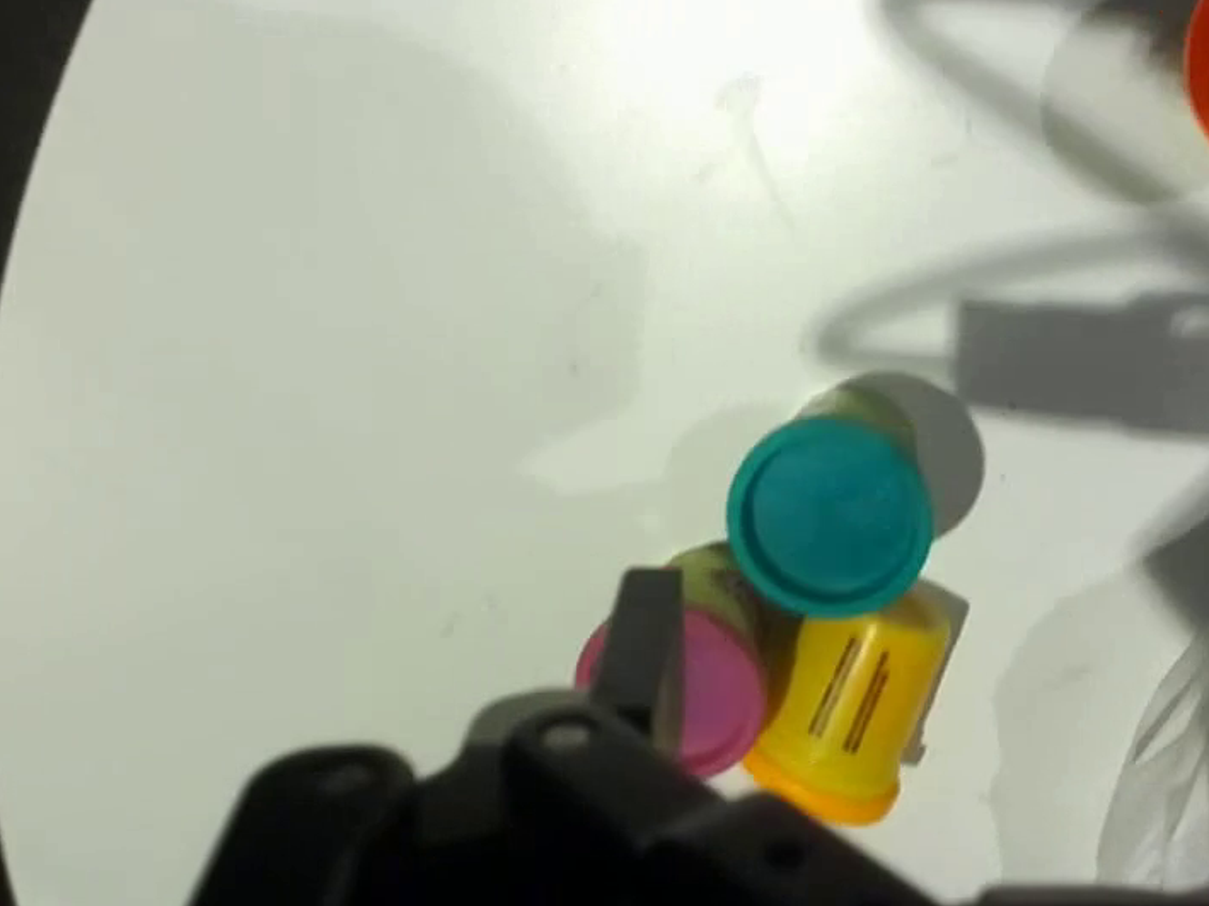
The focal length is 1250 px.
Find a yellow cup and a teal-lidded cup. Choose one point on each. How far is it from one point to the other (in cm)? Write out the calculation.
Yellow cup: at (860, 669), depth ≈ 33.3 cm
Teal-lidded cup: at (829, 504), depth ≈ 30.9 cm
Offset across the image ≈ 4.6 cm
Depth offset = 33.3 − 30.9 = 2.4 cm
Straight-line distance = √(offset across the image² + depth offset²) = √(4.6² + 2.4²) = 5.2 cm
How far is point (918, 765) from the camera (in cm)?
38.8
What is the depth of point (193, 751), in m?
0.43
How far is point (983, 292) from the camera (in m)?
0.34
